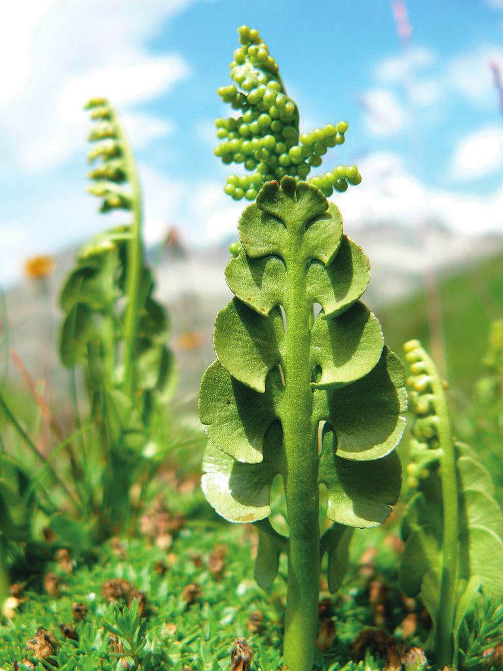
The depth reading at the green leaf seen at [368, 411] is 10 cm.
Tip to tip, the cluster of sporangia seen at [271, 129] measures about 2 cm.
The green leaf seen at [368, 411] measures 1 cm across.
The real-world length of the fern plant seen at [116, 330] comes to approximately 7 cm.
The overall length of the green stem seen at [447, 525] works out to 3 cm.
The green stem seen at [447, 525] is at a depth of 10 cm.
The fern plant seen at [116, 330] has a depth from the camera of 15 cm.
